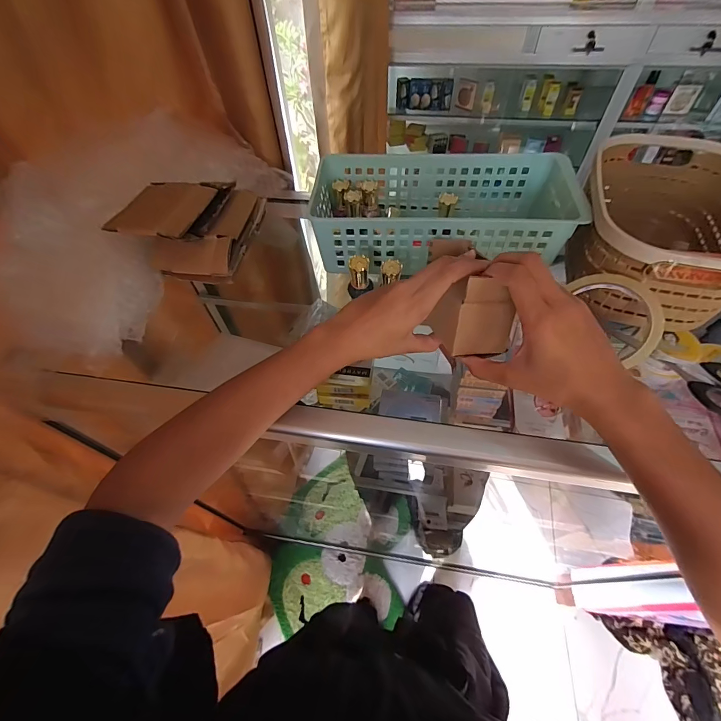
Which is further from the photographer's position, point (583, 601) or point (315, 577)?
point (315, 577)

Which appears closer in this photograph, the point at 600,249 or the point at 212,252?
the point at 600,249

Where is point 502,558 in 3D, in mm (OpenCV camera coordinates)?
(443, 617, 1105)

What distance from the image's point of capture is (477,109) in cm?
148.2

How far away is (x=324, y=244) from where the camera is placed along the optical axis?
1.324 feet

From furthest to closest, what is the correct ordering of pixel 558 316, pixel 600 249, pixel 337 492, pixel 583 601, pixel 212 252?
1. pixel 337 492
2. pixel 583 601
3. pixel 212 252
4. pixel 600 249
5. pixel 558 316

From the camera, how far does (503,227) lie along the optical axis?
1.224ft

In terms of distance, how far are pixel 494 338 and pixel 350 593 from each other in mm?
1081

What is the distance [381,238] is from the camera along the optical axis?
0.394 meters

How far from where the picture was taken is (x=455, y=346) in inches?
12.39

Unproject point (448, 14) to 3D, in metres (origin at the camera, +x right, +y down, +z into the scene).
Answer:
(0.339, -1.336, 1.365)

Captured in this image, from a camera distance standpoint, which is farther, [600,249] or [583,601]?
[583,601]

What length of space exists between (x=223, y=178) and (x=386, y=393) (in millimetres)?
398

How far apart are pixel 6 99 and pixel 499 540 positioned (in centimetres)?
141.2

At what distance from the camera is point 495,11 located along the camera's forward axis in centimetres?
132.2

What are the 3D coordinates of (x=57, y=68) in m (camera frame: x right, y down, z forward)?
(-0.363, -0.350, 0.424)

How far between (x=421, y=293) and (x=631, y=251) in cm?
20.2

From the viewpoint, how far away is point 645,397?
10.08 inches

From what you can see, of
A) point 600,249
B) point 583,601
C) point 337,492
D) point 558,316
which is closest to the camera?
point 558,316

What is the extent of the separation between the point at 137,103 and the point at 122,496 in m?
0.560

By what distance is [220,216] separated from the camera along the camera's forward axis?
17.19 inches

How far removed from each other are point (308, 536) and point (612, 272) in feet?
3.436

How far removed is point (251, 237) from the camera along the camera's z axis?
0.469 meters
